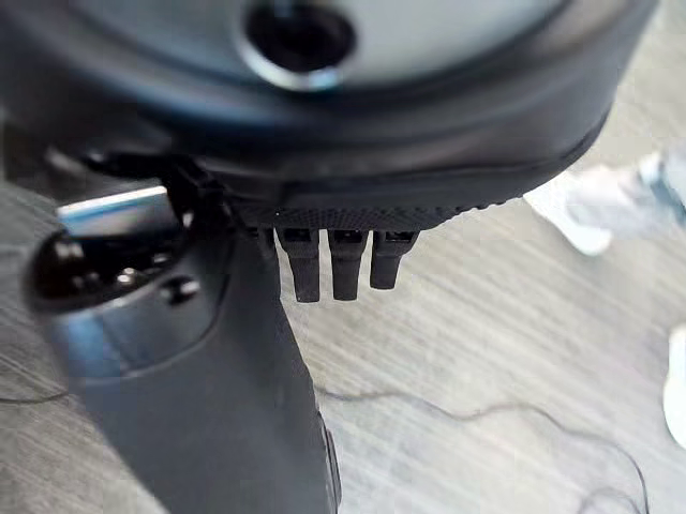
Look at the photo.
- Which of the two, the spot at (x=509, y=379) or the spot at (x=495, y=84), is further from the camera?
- The spot at (x=509, y=379)
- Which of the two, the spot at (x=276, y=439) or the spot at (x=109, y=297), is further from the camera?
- The spot at (x=276, y=439)
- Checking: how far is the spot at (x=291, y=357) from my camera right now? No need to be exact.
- ~8 centimetres
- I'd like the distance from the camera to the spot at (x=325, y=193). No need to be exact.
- ~6 centimetres
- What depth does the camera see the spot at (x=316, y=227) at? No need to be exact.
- ~9 centimetres
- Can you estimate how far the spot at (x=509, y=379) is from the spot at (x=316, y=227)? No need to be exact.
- ~72 centimetres
